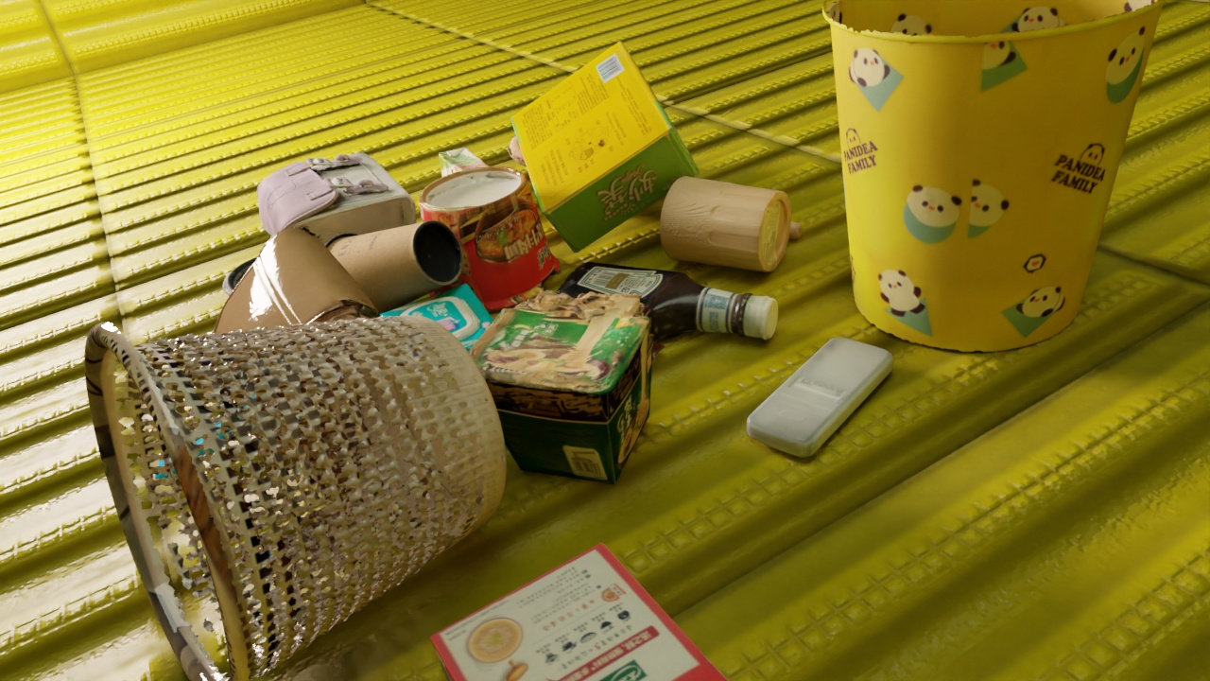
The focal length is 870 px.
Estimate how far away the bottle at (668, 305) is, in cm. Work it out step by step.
Edges: (558, 290), (777, 315)
Physical size parallel to the image plane ≈ 19.7 cm
Size in pixels = sqrt((777 - 558)^2 + (315 - 290)^2) = 220 px
Distance = focal length * physical size / size in pixels = 870 * 19.7 / 220 = 77.9 cm
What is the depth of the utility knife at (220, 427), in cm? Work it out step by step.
Edges: (159, 392), (305, 392)
Physical size parallel to the image plane ≈ 11.0 cm
Size in pixels = 305 - 159 = 146 px
Distance = focal length * physical size / size in pixels = 870 * 11.0 / 146 = 65.5 cm
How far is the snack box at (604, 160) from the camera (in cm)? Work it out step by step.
Edges: (535, 196), (666, 113)
Physical size parallel to the image plane ≈ 16.8 cm
Size in pixels = sqrt((666 - 535)^2 + (196 - 113)^2) = 155 px
Distance = focal length * physical size / size in pixels = 870 * 16.8 / 155 = 94.3 cm
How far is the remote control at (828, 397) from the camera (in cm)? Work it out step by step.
Edges: (769, 447), (871, 344)
Physical size parallel to the image plane ≈ 10.8 cm
Size in pixels = sqrt((871 - 769)^2 + (447 - 344)^2) = 145 px
Distance = focal length * physical size / size in pixels = 870 * 10.8 / 145 = 64.8 cm
